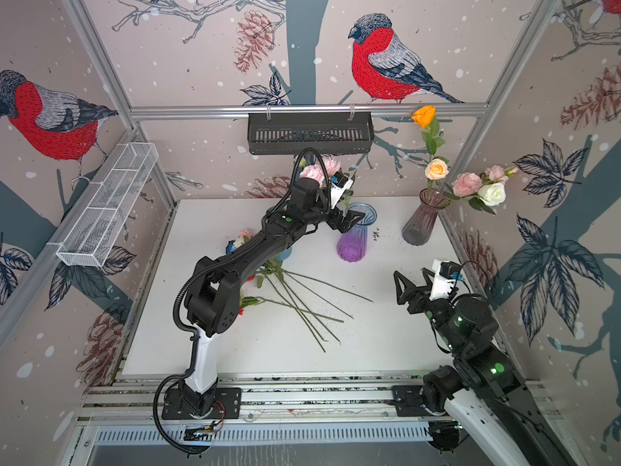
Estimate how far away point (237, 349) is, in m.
0.840
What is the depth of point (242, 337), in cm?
88.1
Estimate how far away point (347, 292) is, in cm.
96.0
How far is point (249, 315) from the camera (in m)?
0.905
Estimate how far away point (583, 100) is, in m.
0.643
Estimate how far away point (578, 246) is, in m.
0.655
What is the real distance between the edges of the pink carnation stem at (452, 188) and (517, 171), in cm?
17.3
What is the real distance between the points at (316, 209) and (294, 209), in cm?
6.9
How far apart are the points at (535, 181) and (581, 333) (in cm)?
39.0
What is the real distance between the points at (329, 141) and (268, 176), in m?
0.300
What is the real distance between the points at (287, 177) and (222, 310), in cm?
80.3
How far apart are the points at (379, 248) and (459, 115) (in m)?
0.545
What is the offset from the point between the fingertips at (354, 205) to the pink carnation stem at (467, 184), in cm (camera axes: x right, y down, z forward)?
33.1, -6.1, -0.3
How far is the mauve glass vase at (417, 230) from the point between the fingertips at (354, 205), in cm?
37.5
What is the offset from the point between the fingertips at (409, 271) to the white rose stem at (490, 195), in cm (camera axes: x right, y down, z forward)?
16.9, -18.8, -5.4
